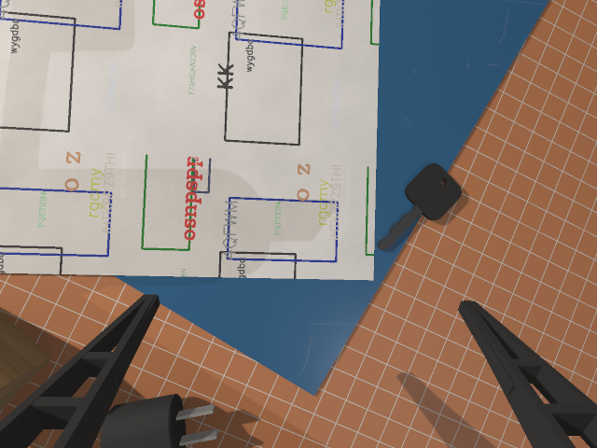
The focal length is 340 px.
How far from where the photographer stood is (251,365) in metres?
0.190

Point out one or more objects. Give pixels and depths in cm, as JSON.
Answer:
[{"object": "key", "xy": [425, 200], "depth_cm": 19.9}, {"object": "charger", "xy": [152, 424], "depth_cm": 16.1}]

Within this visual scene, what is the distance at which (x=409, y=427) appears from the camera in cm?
19.8

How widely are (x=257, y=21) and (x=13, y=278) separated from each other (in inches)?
7.54

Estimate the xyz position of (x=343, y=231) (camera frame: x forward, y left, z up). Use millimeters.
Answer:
(196, -26, -5)

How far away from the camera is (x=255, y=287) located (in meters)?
0.190

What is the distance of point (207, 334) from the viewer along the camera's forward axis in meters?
0.188

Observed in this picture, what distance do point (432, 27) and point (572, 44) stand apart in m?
0.093

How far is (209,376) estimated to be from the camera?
188mm

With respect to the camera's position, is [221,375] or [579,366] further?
[579,366]

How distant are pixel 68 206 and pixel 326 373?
6.55 inches

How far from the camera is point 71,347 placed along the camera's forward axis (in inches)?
7.13

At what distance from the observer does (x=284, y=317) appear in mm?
191

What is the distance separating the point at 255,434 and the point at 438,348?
115 millimetres

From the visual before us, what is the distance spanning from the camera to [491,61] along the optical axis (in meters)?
0.209

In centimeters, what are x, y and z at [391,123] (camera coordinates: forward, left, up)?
(20.2, -5.4, 5.9)

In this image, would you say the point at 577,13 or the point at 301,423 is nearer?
the point at 301,423
